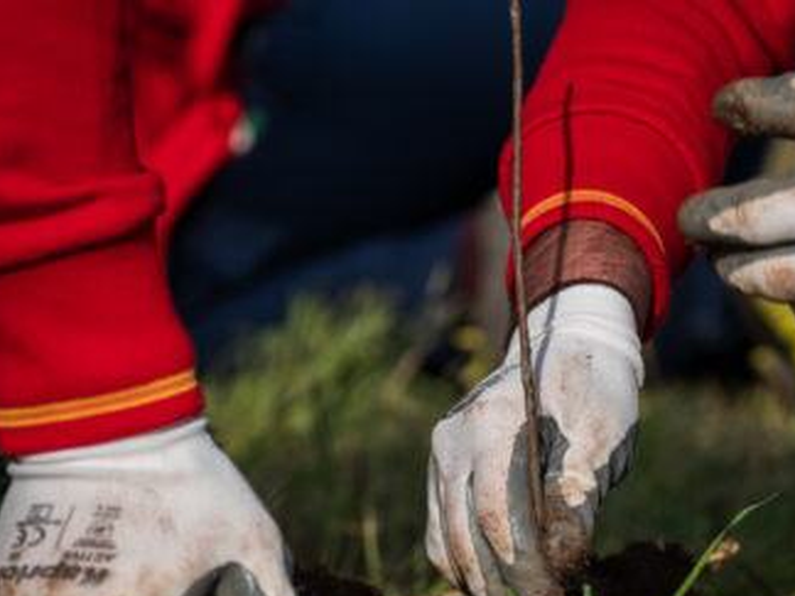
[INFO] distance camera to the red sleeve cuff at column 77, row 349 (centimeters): 84.5
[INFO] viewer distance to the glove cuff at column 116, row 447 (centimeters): 86.2
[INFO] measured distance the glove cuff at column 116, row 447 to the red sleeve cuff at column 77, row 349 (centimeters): 4.5
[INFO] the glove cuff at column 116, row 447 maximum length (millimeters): 83
